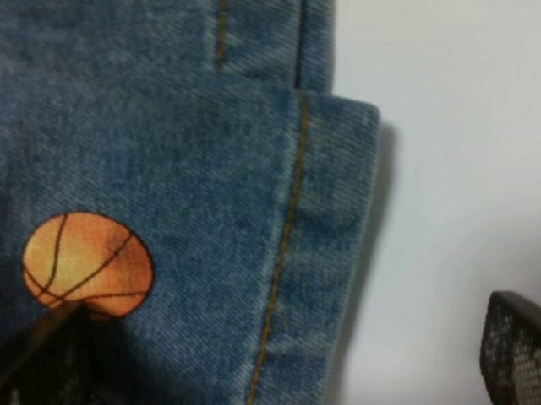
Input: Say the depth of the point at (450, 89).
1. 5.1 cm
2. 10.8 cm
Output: 2. 10.8 cm
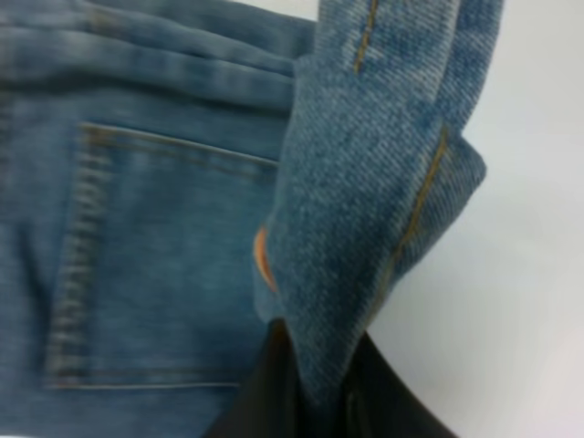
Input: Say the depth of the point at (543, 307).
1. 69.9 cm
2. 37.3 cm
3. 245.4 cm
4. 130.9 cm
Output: 2. 37.3 cm
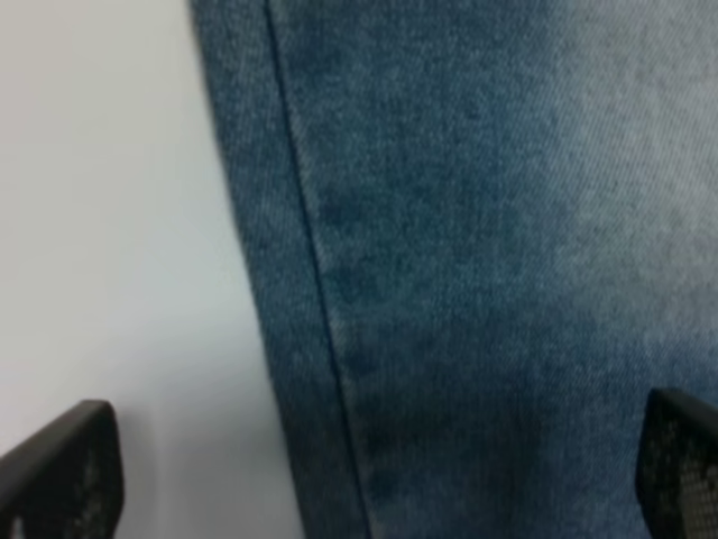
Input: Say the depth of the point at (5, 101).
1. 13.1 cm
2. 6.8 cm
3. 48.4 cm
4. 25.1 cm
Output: 1. 13.1 cm
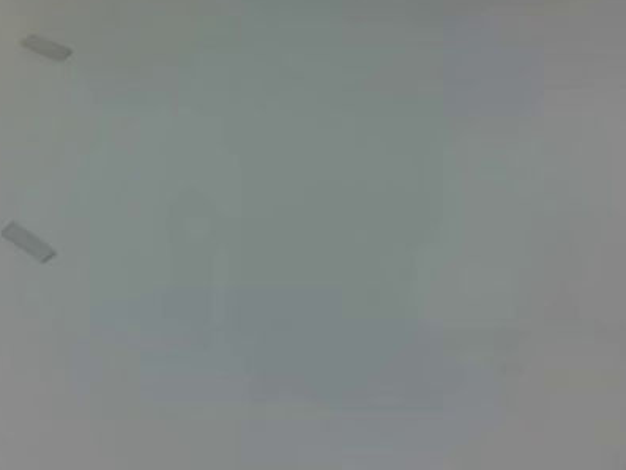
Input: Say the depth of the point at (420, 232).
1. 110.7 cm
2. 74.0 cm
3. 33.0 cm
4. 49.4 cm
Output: 4. 49.4 cm
